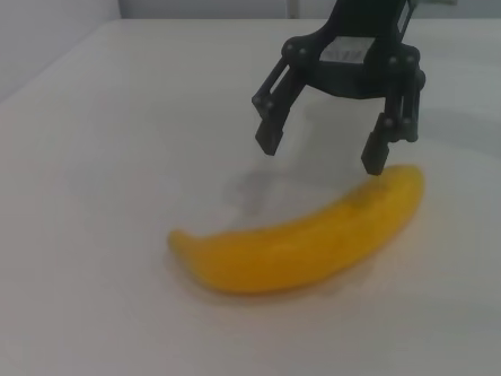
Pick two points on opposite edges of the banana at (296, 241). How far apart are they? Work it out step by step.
Physical size ~ 15.2 cm
Edge pixels: (191, 273), (417, 206)
Size in the image = sqrt((417 - 191)**2 + (273 - 206)**2) = 236 px
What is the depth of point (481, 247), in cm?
43.4
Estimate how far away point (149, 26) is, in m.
0.90
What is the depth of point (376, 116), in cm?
60.6
